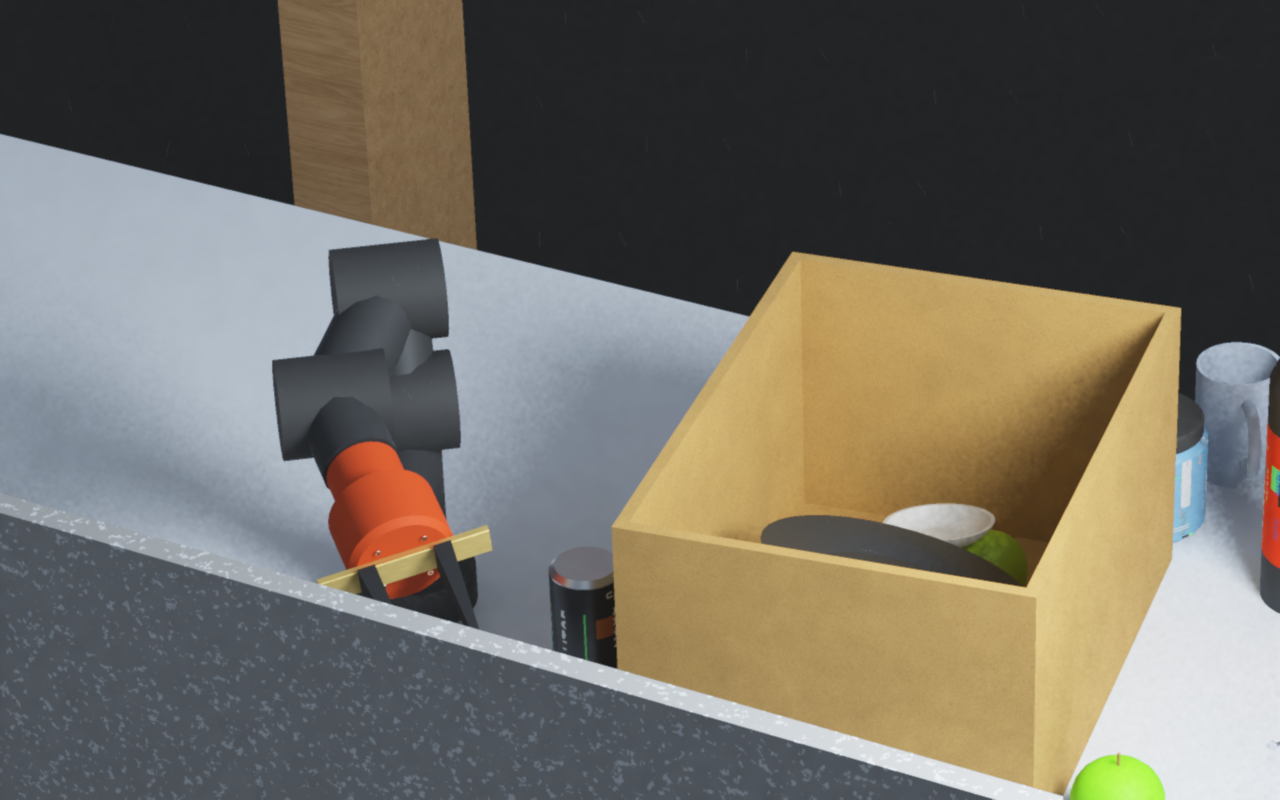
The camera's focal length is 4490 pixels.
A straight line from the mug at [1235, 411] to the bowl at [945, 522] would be 0.27 metres long.
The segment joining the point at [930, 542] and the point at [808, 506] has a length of 0.23 metres.
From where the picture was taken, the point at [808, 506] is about 3.48 metres away.
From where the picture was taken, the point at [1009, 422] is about 3.39 metres away.
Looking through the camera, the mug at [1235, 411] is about 3.46 metres away.
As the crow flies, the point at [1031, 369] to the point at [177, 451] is 0.71 metres.
